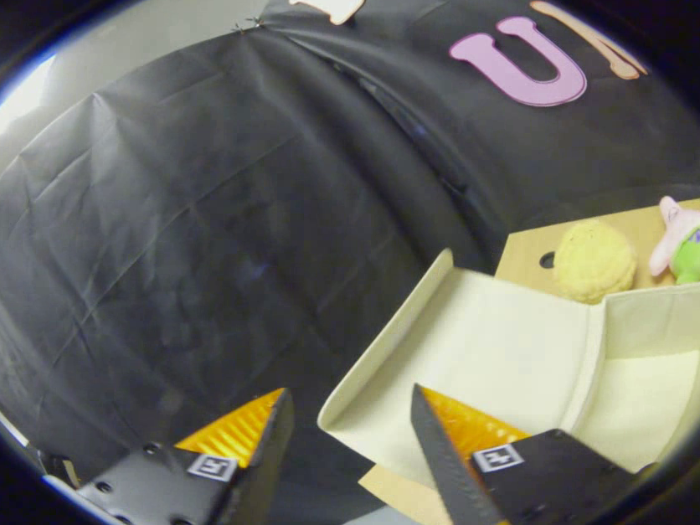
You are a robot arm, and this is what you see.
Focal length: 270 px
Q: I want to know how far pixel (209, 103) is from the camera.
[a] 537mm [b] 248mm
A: [a]
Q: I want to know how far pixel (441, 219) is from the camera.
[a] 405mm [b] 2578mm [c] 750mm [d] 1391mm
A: [c]
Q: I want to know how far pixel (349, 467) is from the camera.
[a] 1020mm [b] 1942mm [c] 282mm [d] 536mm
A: [d]
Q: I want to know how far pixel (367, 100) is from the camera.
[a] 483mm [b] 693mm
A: [b]
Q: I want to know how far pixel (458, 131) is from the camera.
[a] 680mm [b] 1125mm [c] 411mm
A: [a]
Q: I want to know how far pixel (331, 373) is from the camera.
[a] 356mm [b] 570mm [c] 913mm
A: [b]
